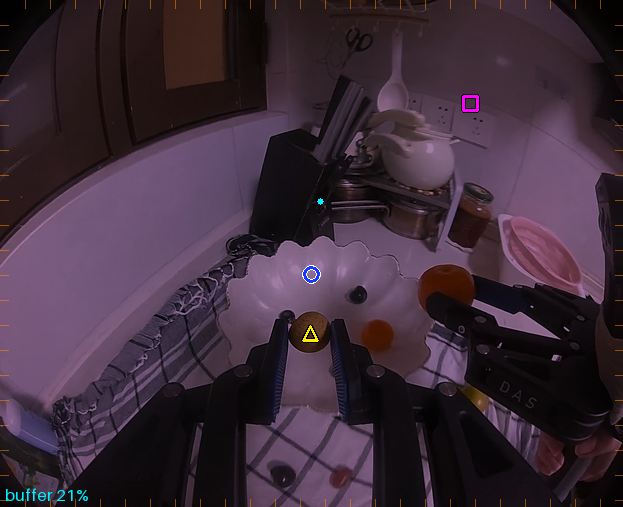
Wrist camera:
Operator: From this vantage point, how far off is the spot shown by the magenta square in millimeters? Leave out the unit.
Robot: 382
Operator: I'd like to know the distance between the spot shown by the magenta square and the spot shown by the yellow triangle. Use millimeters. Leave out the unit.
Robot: 638
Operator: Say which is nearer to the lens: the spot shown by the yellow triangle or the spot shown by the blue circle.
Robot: spot shown by the yellow triangle
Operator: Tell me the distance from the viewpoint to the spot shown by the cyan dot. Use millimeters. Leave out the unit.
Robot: 397
